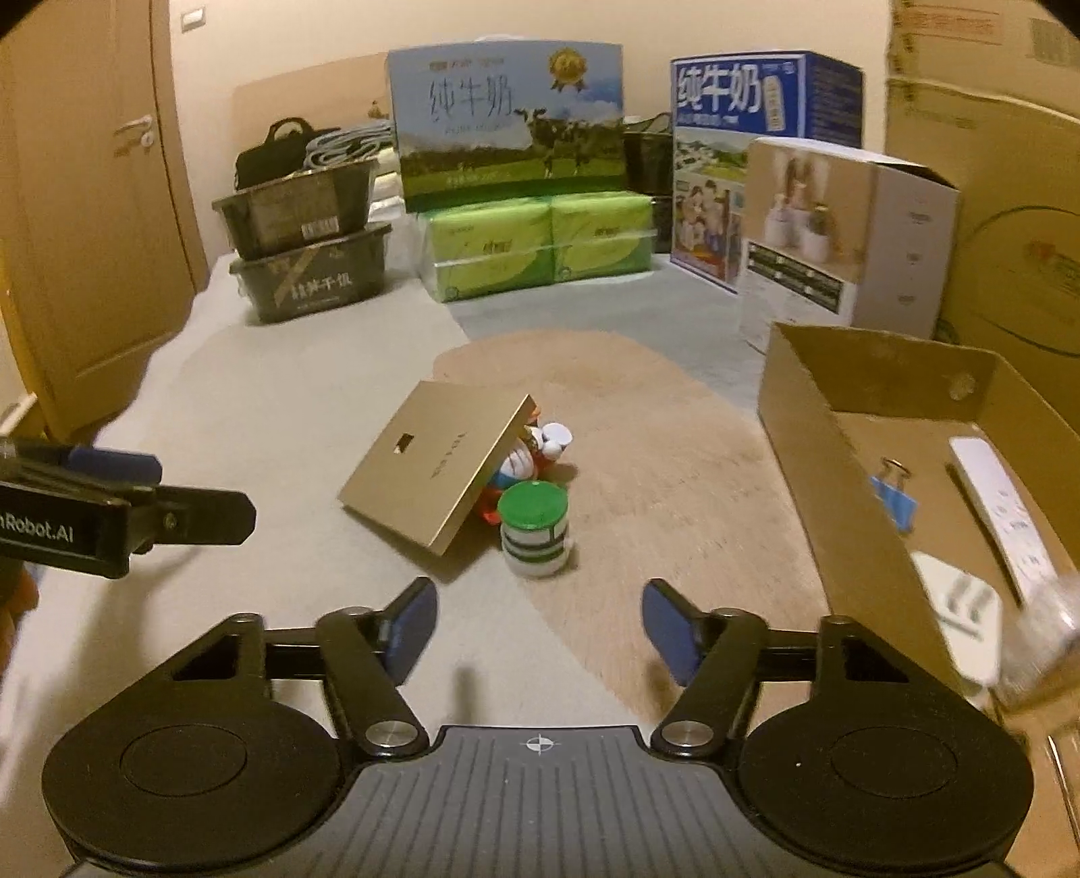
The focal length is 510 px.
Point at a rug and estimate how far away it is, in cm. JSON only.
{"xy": [676, 473], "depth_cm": 27.6}
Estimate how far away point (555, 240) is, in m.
0.51
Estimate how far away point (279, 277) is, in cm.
49.5
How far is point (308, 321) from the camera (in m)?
0.52
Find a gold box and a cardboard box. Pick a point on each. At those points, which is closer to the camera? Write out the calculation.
Gold box: at (433, 473), depth ≈ 23.3 cm
Cardboard box: at (844, 487), depth ≈ 18.5 cm
Comparison: 18.5 < 23.3
Closer: cardboard box
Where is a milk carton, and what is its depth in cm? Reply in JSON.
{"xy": [510, 125], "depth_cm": 47.2}
